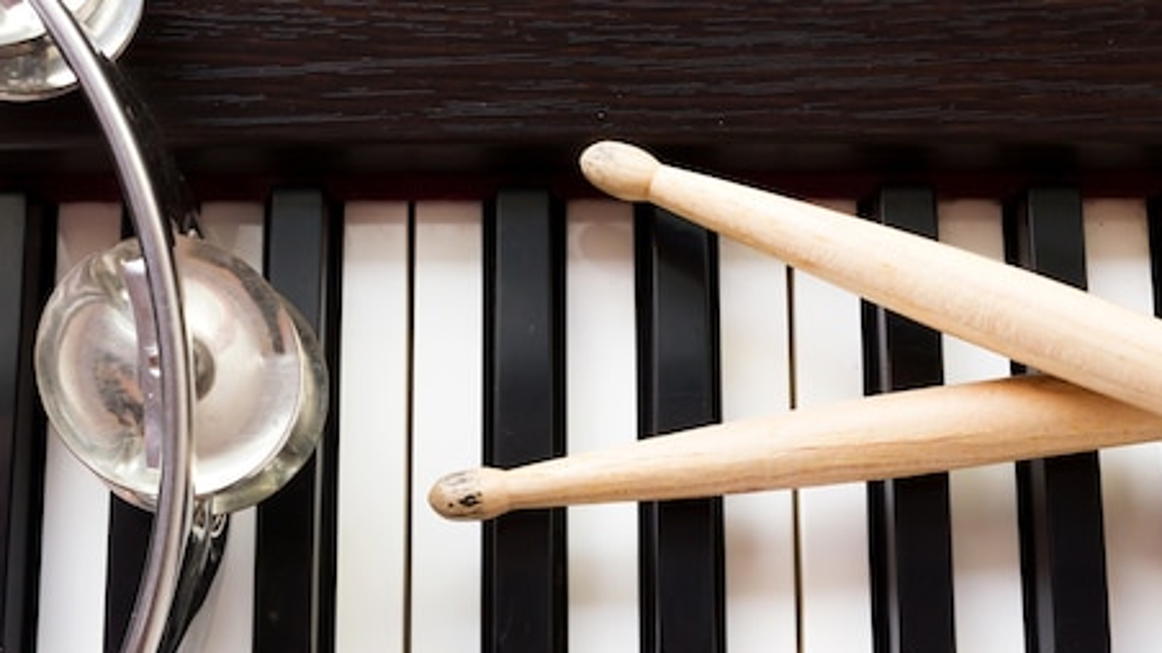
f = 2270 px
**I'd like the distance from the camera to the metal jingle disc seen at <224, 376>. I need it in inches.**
About 15.0 inches.

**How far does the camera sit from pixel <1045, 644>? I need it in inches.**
About 15.9 inches.

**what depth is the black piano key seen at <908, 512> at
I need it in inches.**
About 15.9 inches.

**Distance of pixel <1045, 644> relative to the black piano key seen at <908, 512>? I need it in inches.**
About 1.3 inches.

